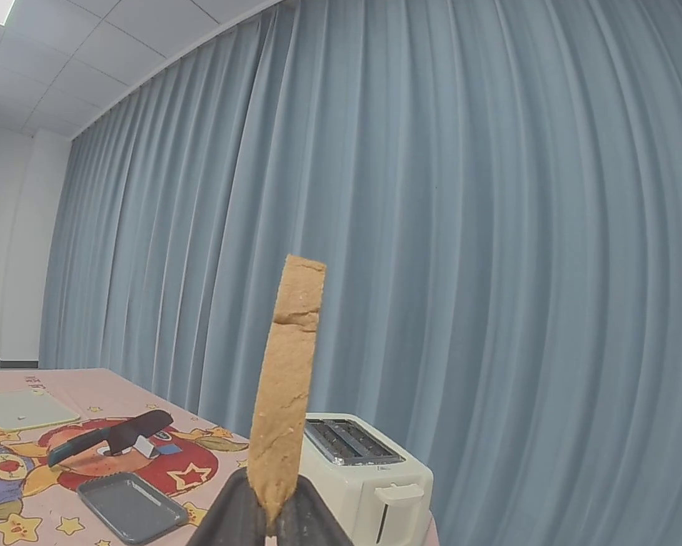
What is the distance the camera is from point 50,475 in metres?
0.315

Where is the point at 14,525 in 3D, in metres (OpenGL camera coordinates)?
(-0.382, -0.306, -0.190)

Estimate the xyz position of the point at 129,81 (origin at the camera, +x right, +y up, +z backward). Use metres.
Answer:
(-1.764, 1.766, -2.266)

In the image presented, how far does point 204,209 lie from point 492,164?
51.41 inches

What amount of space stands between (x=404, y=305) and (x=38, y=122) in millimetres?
4305

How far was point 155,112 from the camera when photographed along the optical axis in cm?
208.1

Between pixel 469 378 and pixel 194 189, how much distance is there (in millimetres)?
1584

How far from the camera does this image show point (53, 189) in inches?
112.93

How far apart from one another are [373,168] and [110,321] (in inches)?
78.52

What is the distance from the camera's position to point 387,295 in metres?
1.093

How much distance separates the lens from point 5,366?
229.9cm

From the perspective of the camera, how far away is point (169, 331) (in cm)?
155.3

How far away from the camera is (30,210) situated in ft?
8.715

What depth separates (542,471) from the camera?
80.5 cm

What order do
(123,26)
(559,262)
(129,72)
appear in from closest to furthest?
(559,262) → (123,26) → (129,72)

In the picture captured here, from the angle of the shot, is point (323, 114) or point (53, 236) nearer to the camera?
point (323, 114)

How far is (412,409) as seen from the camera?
1.040 m

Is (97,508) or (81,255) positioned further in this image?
(81,255)

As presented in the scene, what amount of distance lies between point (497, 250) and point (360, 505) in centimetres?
90.8

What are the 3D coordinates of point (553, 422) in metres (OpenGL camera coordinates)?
(0.639, -0.410, -0.826)

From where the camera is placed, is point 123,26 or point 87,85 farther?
point 87,85

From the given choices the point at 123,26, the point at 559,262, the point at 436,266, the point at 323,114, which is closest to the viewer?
the point at 559,262

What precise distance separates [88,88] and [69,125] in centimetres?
92.6
